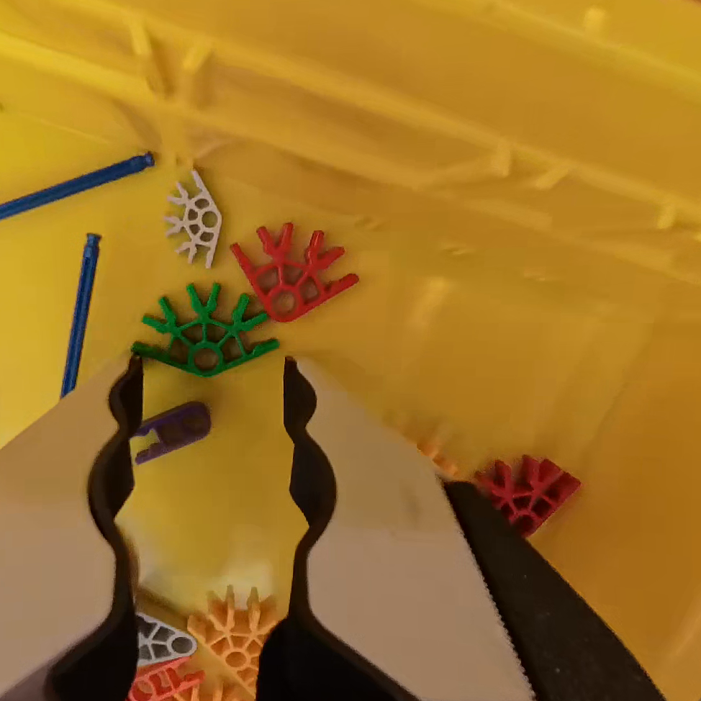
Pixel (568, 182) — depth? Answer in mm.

89 millimeters

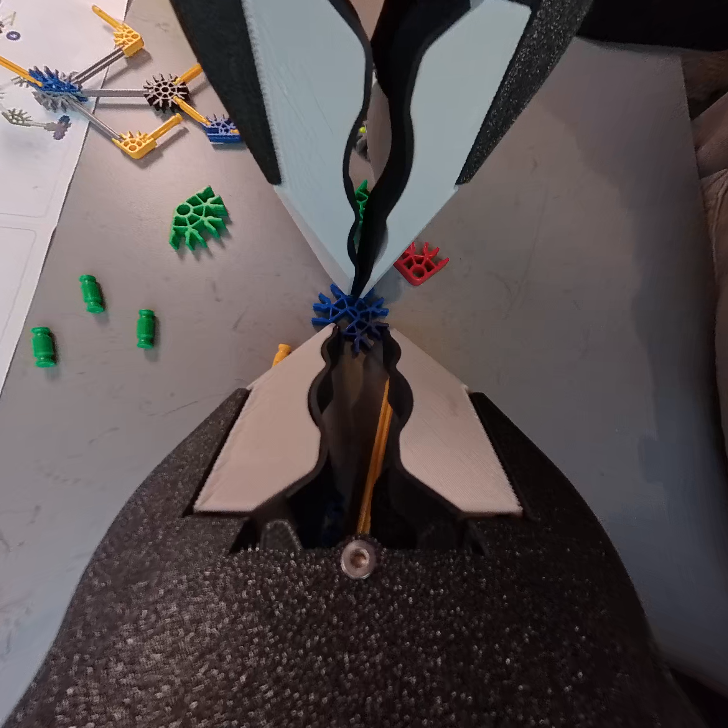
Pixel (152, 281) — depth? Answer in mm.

150 millimeters

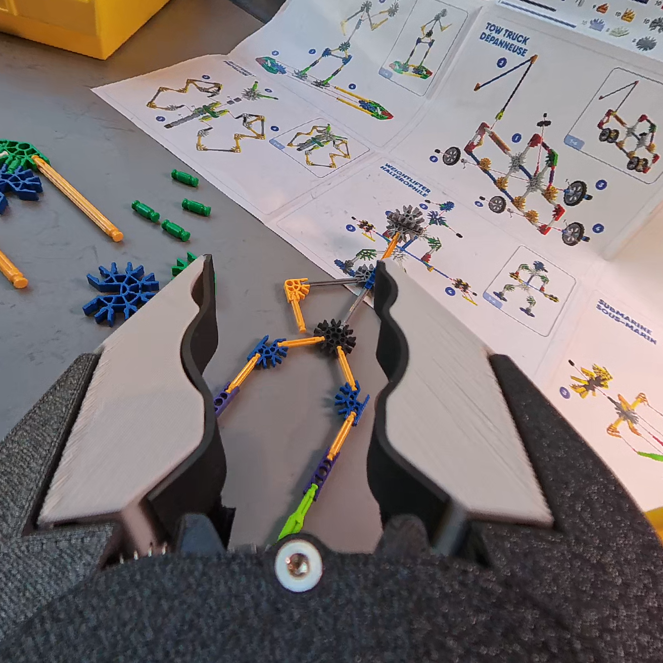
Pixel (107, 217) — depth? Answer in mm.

226 millimeters

